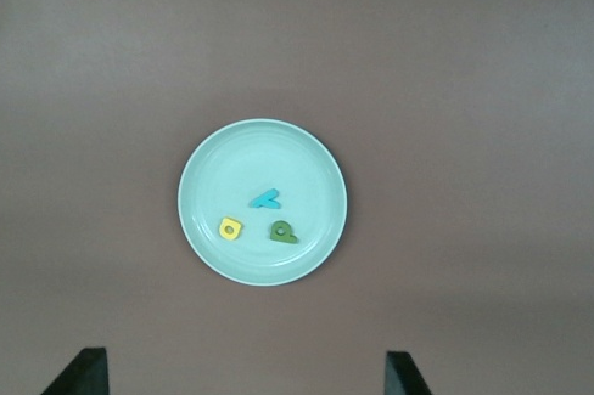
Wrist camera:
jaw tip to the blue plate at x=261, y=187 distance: 41.0 cm
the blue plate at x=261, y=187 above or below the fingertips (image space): above
